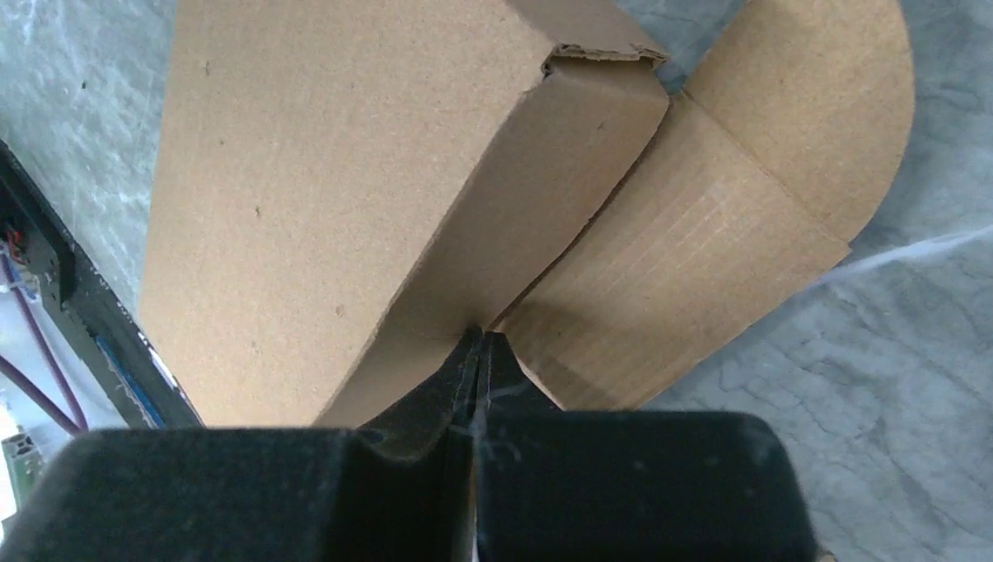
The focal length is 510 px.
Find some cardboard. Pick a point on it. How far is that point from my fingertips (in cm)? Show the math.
Where the fingertips would meet: at (486, 342), depth ≈ 14.9 cm
Cardboard: at (746, 199), depth ≈ 10.7 cm
Ahead = object depth - fingertip depth = 10.7 - 14.9 = -4.2 cm
Right of the fingertips ≈ 5.6 cm
Down from the fingertips ≈ -3.5 cm
Distance = √(ahead² + right² + down²) = √((-4.2)² + 5.6² + (-3.5)²) = 7.8 cm
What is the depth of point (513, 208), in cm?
10.2
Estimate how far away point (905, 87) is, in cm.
8.7
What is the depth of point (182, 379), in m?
0.18
